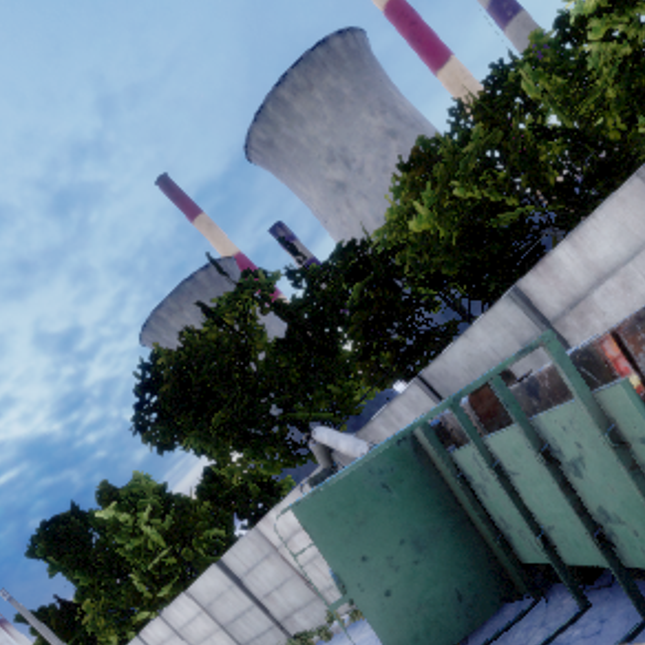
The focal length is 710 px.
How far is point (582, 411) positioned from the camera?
6522mm

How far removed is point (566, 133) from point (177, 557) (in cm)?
2149

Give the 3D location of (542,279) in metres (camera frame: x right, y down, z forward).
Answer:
(3.87, -0.68, 12.38)

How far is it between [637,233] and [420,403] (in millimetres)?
5545

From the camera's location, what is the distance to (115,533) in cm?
2824

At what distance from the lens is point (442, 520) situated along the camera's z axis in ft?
35.7

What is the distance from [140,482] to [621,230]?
23261mm

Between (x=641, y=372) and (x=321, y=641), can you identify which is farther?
(x=321, y=641)

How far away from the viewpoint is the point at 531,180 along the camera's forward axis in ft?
47.8

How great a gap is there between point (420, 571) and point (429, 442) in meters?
2.13

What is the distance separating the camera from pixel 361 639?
1601cm

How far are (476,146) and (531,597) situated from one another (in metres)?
7.79

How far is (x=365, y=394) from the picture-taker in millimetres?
22428

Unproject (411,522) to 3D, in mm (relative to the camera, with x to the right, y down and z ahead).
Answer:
(1429, 3212, 10821)

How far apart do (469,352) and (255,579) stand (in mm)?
12216

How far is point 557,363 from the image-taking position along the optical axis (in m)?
6.27

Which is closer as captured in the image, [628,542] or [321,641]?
[628,542]

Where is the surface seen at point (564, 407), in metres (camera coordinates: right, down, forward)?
(2.41, 0.85, 6.77)

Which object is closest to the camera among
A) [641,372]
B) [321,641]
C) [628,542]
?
[641,372]

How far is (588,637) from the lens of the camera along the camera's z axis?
779 cm

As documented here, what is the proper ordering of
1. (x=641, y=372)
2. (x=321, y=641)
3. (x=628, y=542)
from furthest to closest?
(x=321, y=641) > (x=628, y=542) > (x=641, y=372)

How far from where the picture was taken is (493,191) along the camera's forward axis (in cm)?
1392
